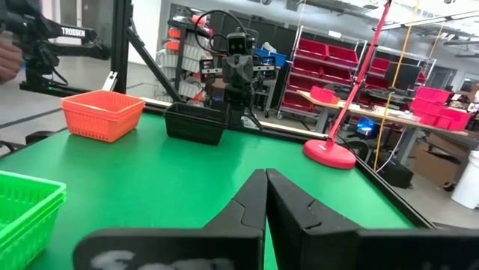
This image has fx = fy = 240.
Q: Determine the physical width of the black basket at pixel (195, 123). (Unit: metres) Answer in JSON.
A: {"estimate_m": 0.137}
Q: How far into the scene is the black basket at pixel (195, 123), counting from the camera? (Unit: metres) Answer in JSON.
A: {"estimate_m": 0.563}
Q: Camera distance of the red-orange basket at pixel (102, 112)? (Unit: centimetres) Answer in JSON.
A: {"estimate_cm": 44.9}
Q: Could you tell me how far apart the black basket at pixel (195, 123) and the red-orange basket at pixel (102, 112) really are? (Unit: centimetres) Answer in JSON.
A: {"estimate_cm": 19.2}
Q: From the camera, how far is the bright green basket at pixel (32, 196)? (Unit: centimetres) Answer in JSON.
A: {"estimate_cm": 22.7}
